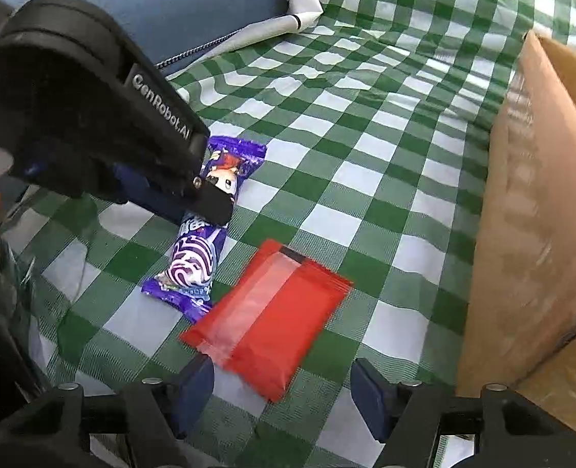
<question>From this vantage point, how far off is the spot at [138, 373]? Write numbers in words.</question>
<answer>Seventeen centimetres</answer>
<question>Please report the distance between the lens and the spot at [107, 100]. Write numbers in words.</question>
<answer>Nine centimetres</answer>
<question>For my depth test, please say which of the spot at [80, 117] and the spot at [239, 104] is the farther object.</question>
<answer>The spot at [239, 104]</answer>
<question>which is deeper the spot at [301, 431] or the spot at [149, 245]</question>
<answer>The spot at [149, 245]</answer>
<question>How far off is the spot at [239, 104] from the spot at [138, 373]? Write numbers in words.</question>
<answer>Twenty-eight centimetres</answer>
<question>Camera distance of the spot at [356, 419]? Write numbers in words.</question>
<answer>Sixteen centimetres</answer>
